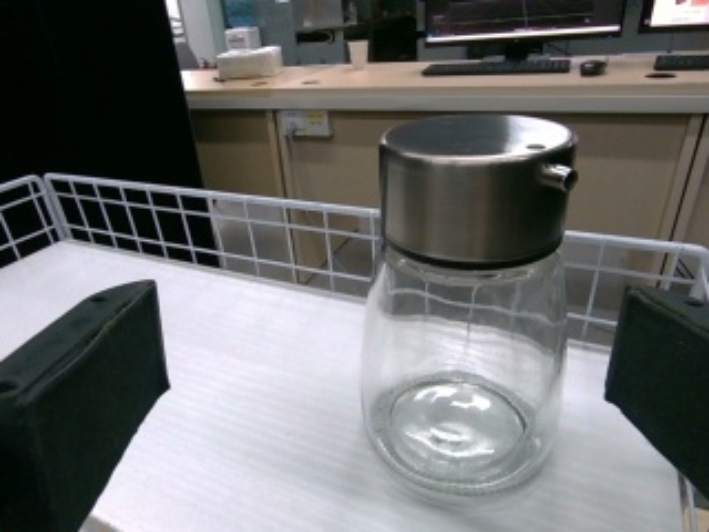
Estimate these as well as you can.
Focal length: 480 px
Say which is more distant from the camera: the white ribbed sheet seen at (235, 366) or the point at (78, 98).
The point at (78, 98).
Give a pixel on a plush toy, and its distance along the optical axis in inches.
Not in the image.
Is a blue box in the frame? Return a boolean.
False
is there a brushed metal lid here
Return a boolean.
True
From the camera's viewpoint, is the point at (654, 120) closer in than the point at (322, 426)? Return a boolean.
False
